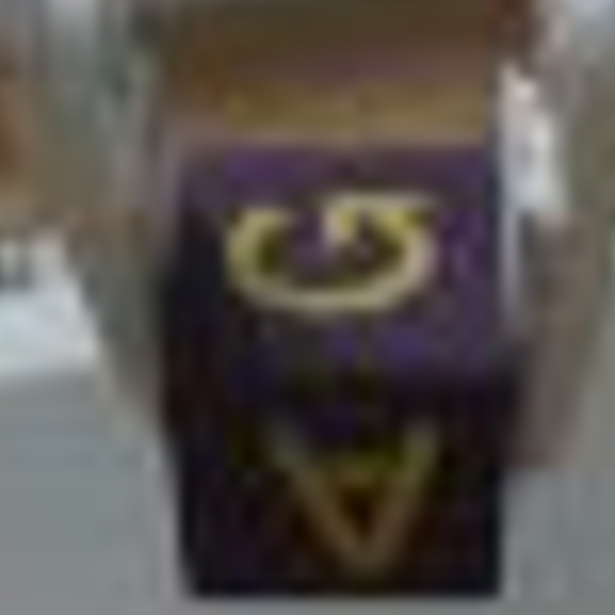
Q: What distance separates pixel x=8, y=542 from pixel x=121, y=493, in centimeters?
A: 2 centimetres
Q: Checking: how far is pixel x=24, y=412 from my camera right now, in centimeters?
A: 31 centimetres
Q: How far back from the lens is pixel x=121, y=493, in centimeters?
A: 31 centimetres
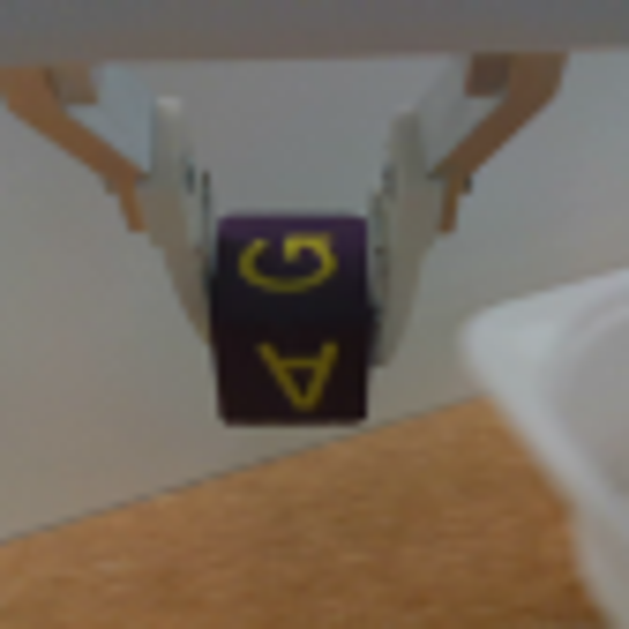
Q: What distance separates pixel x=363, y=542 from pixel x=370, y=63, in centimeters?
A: 22 centimetres
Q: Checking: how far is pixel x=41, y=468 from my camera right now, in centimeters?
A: 40 centimetres
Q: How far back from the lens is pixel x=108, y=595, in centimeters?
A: 38 centimetres
